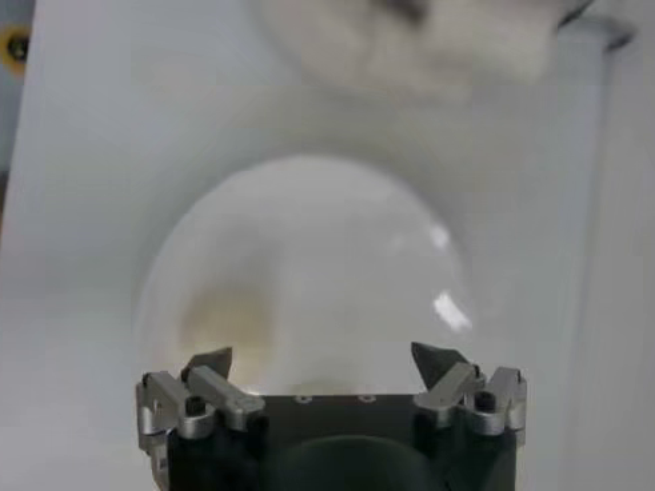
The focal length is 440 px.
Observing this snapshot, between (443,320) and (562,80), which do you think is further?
(562,80)

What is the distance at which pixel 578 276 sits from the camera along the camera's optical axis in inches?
20.41

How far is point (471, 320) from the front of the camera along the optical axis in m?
0.451

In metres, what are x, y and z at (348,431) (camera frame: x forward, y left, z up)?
(0.147, -0.007, -0.063)

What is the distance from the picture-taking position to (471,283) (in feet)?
1.531

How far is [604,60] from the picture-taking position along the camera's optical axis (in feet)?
1.760

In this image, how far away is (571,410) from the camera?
511mm

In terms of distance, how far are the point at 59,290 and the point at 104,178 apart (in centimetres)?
9.5

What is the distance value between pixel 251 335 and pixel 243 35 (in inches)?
10.43

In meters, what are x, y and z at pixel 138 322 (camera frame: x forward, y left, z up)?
(0.335, 0.149, -0.060)

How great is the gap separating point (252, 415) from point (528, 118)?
0.471 meters

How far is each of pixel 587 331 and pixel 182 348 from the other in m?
0.451

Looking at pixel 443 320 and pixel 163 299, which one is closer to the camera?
pixel 163 299

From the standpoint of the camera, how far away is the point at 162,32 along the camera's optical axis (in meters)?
0.364

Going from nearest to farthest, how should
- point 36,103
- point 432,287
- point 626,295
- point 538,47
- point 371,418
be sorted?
point 371,418 → point 538,47 → point 36,103 → point 432,287 → point 626,295

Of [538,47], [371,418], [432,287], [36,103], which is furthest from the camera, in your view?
[432,287]

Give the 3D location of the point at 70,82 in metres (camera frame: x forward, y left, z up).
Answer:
(0.338, 0.205, 0.130)

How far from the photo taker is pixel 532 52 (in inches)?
10.08

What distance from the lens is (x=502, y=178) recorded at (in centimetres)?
48.3

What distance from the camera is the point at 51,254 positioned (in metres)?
0.331

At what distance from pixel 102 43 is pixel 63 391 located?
0.280 metres

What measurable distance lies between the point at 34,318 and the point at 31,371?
4.1 cm

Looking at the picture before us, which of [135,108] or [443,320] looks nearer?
[135,108]
